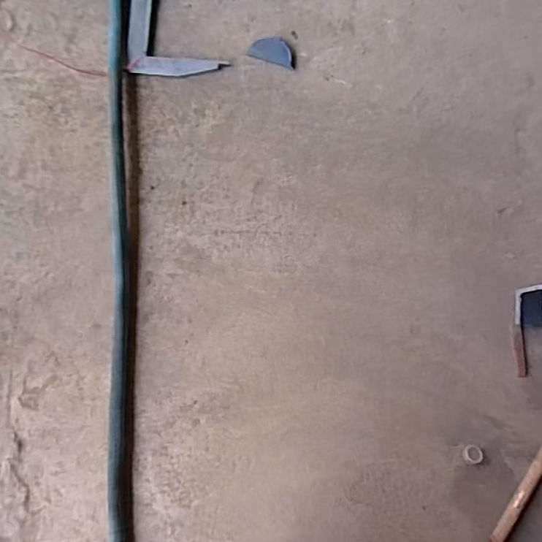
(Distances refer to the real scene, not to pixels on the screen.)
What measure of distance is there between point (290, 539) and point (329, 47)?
23.02 inches

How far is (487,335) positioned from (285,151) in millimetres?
320

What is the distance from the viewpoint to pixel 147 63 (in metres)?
0.53

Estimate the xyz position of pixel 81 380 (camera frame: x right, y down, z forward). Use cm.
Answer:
(-22.8, 13.1, 52.3)

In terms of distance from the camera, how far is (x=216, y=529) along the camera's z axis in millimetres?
511

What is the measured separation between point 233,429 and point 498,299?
344 millimetres

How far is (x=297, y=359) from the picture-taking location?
0.52 metres

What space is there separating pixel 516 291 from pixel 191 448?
1.376 feet

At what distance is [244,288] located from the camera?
52.3 cm

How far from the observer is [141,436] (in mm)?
515

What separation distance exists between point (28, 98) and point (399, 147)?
0.46 metres

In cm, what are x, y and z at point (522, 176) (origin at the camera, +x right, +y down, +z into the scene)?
(29.5, -11.1, 51.0)

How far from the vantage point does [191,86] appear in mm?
535

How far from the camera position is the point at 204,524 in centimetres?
51.1

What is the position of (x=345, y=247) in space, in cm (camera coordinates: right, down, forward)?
(8.8, -2.8, 51.8)

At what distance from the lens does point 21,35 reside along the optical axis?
21.23 inches

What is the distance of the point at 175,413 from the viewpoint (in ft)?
1.70

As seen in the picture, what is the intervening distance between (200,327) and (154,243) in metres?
0.12
